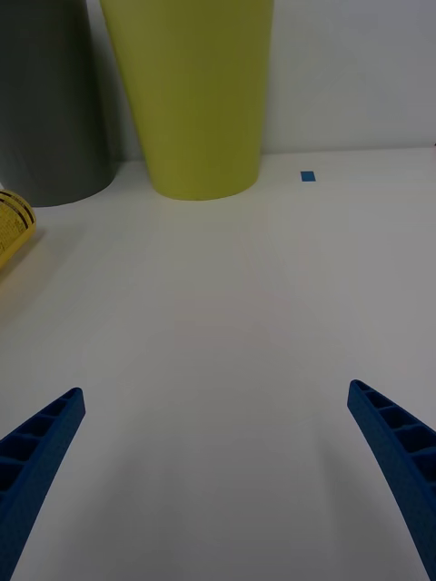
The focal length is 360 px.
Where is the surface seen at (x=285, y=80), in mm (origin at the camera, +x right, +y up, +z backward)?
(103, 315, -527)

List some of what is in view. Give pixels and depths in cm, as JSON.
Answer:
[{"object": "light green bin", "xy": [195, 91], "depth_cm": 38.0}, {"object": "gray bin", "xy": [50, 100], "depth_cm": 42.0}]

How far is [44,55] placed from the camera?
391 millimetres

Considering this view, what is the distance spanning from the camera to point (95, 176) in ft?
1.69

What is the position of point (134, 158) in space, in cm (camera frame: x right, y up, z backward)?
(-14.3, 23.3, -62.2)

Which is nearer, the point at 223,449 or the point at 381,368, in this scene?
the point at 223,449

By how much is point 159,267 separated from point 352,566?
27.6 centimetres

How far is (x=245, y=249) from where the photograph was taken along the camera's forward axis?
376 mm

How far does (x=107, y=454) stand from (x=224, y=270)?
194mm

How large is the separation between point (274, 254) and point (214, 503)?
0.24m

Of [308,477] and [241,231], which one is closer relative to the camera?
[308,477]

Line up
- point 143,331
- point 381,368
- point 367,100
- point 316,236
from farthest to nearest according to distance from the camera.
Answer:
point 367,100 → point 316,236 → point 143,331 → point 381,368

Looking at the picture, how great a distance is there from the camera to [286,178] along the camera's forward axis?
0.51 m

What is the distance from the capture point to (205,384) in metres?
0.25

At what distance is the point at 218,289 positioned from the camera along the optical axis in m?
0.33

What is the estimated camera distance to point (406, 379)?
0.776 ft

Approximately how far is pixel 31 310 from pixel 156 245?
0.466 feet

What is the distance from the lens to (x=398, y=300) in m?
0.30
